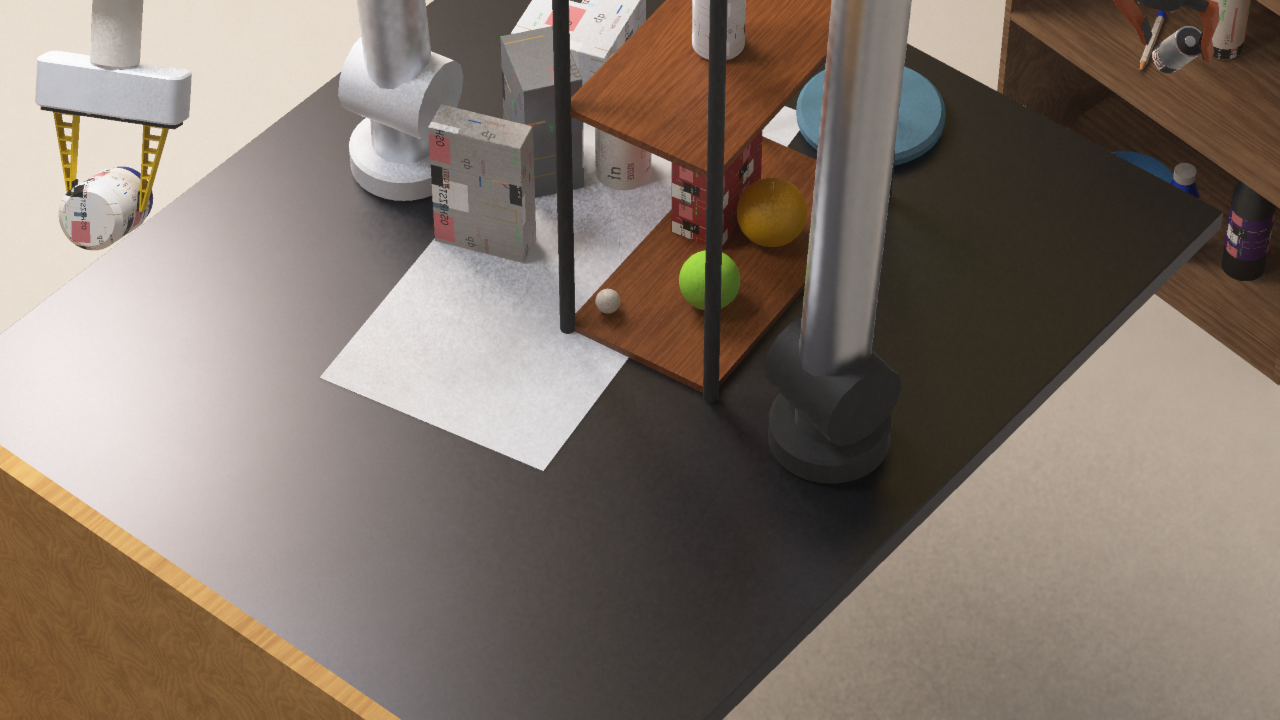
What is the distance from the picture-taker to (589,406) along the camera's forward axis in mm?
3791

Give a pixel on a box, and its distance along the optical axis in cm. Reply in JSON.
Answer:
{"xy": [483, 183], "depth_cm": 386.4}

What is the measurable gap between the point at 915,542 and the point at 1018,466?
0.631 feet

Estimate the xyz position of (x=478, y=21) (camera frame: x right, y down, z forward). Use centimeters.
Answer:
(-18.5, -38.9, 419.8)

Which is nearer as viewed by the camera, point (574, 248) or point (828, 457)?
point (828, 457)

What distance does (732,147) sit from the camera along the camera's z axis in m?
3.591

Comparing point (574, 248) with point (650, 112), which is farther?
point (574, 248)

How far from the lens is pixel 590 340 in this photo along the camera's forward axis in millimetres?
3855

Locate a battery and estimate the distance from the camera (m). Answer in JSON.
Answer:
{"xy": [1177, 50], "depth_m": 3.685}

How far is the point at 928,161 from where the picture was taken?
13.256ft

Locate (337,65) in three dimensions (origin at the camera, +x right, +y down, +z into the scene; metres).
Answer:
(-0.440, -0.429, 5.325)

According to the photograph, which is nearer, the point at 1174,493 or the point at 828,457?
the point at 828,457

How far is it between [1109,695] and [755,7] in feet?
3.979

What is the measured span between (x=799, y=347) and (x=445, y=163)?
0.462 m

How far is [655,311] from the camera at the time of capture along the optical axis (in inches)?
152.38

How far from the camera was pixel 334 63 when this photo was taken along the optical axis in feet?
17.480

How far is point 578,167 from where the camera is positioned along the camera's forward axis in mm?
3986

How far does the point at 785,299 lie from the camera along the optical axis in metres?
3.882

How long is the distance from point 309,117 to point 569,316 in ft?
1.464
